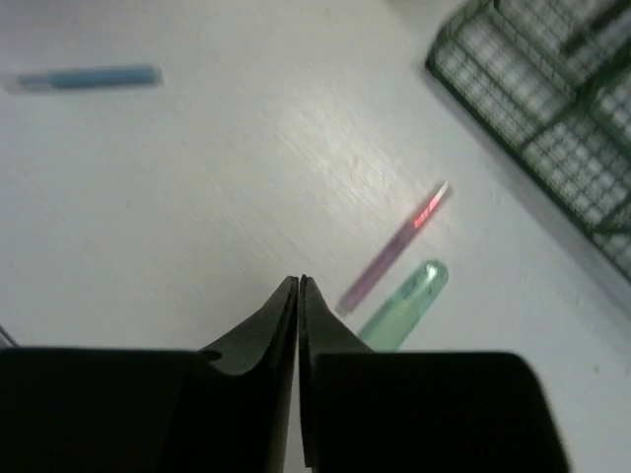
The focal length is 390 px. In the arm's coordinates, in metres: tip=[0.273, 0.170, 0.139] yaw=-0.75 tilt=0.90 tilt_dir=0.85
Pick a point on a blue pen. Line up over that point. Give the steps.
Blue pen: at (119, 76)
Where the gripper would land: (312, 267)
Error right in the picture ≈ -0.145 m
Error up in the picture ≈ 0.140 m
Picture right, in the arm's axes = (cos(yaw), sin(yaw)) = (cos(-0.75), sin(-0.75)) = (0.732, -0.682)
Picture up, in the arm's axes = (-sin(yaw), cos(yaw)) = (0.682, 0.732)
Move = error right · picture right + error up · picture up = -0.145 · (0.732, -0.682) + 0.140 · (0.682, 0.732) = (-0.011, 0.201) m
Target = tip + move = (0.273, 0.170) + (-0.011, 0.201) = (0.262, 0.371) m
Distance to move = √((-0.011)² + 0.201²) = 0.201 m
Lined up before moving (within 0.02 m)? 0.201 ≥ 0.02, so no
